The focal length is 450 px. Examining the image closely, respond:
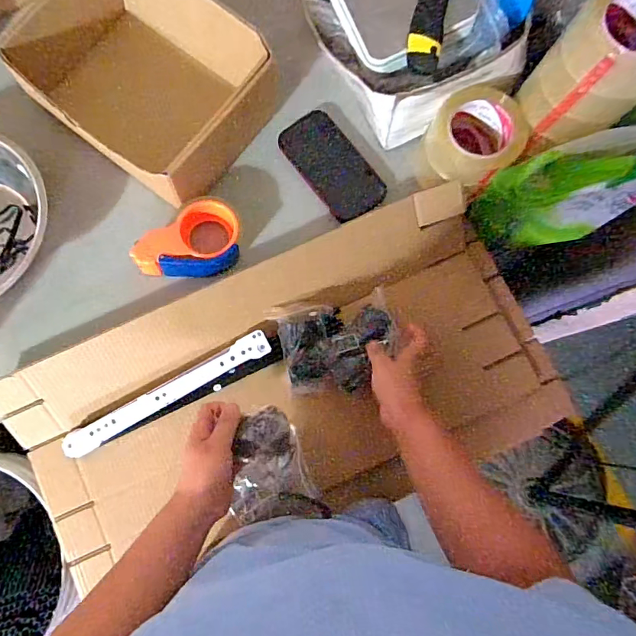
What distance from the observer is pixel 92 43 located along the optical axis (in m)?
0.637

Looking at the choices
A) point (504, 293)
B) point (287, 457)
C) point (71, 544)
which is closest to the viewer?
point (287, 457)

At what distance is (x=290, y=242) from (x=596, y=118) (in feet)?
1.252

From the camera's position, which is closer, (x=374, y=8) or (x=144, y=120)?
(x=374, y=8)

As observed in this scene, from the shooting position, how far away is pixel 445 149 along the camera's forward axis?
24.82 inches

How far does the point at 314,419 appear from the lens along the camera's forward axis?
59.4cm

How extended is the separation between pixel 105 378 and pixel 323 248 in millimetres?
348

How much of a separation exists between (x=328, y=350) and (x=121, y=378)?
11.18 inches

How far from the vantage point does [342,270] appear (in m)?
0.644

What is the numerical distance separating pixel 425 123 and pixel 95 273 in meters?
0.503

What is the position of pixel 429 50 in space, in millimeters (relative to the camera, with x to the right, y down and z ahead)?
(127, -316, 588)

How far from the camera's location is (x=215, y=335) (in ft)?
2.040

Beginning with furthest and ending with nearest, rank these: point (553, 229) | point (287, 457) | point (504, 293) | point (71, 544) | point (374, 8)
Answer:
point (553, 229) → point (504, 293) → point (374, 8) → point (71, 544) → point (287, 457)

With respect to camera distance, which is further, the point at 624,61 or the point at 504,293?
the point at 504,293

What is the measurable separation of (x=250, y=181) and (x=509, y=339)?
1.393ft

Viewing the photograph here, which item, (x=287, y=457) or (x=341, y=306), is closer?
(x=287, y=457)

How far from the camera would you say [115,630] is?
13.22 inches

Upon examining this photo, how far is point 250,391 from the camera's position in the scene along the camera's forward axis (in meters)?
0.636

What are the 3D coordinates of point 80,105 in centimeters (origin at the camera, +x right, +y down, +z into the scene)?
(-35.5, -31.4, 65.0)

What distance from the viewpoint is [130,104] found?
0.690m

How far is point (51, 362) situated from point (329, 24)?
0.587 metres

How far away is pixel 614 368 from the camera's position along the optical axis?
0.778 metres

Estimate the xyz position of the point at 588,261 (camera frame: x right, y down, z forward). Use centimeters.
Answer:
(40.7, -8.2, 77.2)
